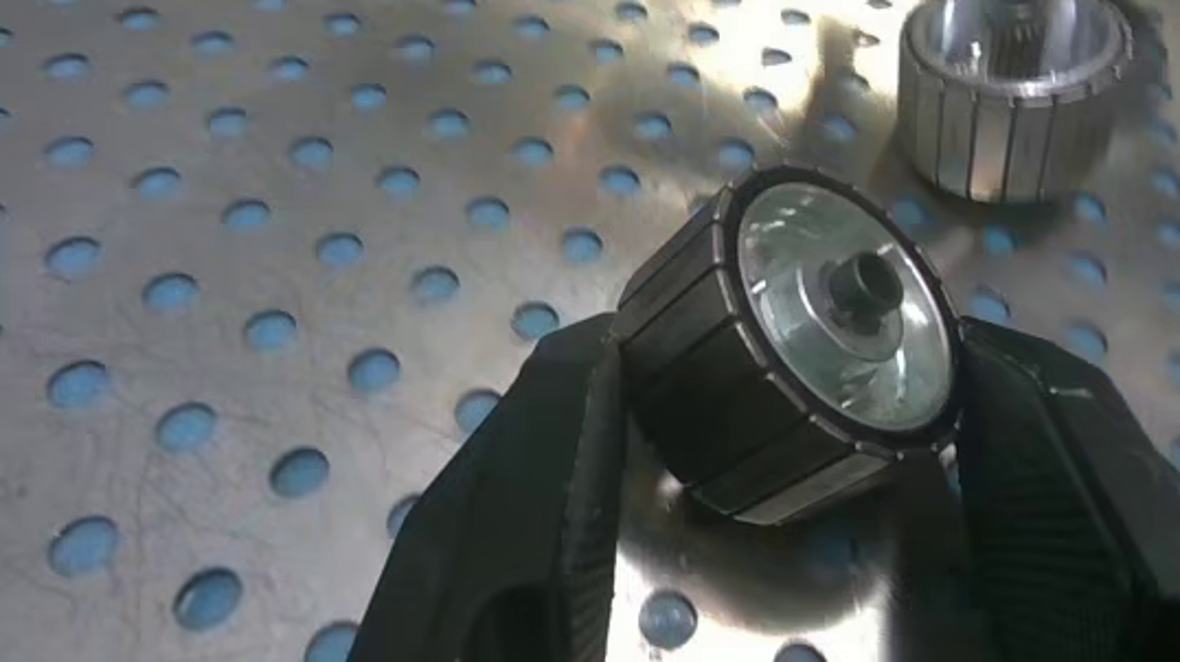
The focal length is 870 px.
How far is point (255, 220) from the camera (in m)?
0.13
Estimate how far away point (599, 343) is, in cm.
9.2
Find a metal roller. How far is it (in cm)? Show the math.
Location: (1036, 130)
Edges: (899, 82), (1124, 94)
Size in pixels = sqrt((1124 - 899)**2 + (94 - 82)**2) = 225 px
Real size ~ 3.6 cm
Distance from the camera = focal length * real size / size in pixels = 870 * 3.6 / 225 = 13.9 cm
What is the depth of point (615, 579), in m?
0.09
